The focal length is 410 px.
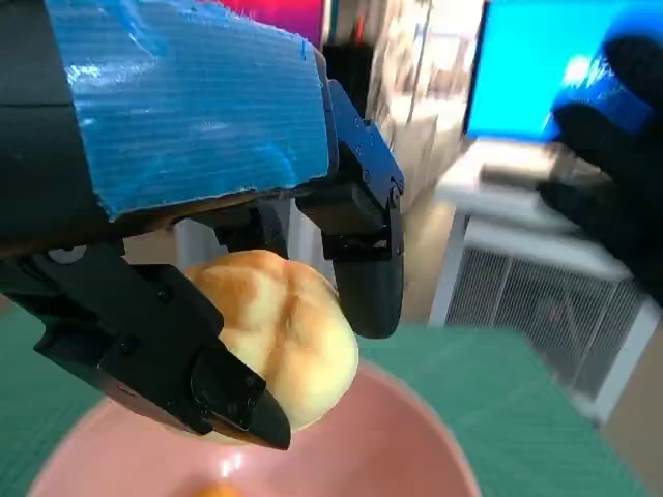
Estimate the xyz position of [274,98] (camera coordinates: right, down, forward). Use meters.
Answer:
(-0.010, -0.026, 0.069)

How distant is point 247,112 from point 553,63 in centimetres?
112.6

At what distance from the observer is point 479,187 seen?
0.959m

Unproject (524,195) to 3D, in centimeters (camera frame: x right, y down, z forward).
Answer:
(45.9, -13.2, 95.5)

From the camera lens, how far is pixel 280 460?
0.274 metres

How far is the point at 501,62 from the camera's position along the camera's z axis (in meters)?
0.982

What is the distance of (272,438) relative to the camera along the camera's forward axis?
0.107 meters

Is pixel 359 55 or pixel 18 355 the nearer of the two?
pixel 18 355

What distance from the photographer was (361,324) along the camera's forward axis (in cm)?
14.7

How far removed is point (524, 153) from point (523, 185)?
0.240 meters

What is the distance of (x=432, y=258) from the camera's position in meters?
2.126

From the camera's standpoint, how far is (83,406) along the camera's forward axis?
31.2 centimetres

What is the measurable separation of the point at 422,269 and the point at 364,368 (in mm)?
1778

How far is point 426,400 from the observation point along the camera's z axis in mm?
363

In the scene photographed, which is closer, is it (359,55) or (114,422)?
(114,422)

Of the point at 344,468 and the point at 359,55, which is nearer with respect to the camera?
the point at 344,468

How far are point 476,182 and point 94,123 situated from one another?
3.322ft
